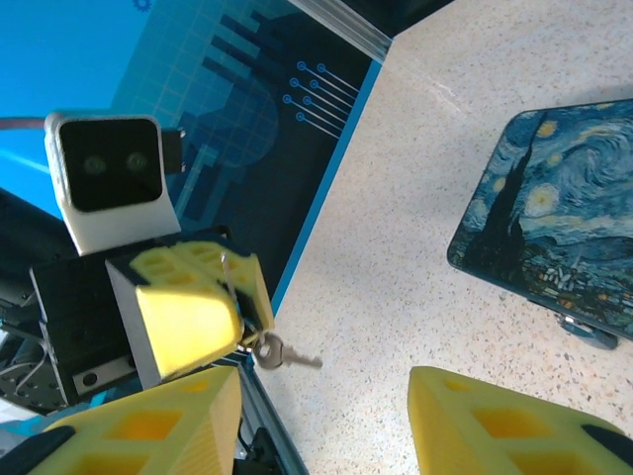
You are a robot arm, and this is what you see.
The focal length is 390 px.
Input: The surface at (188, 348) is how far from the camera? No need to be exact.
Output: 0.13m
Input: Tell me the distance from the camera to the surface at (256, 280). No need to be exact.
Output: 0.15m
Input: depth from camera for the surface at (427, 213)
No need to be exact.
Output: 0.46m
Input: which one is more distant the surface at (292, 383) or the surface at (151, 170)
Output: the surface at (292, 383)
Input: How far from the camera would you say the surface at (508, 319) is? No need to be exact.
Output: 0.32m
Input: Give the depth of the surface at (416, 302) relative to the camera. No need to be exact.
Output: 0.42m
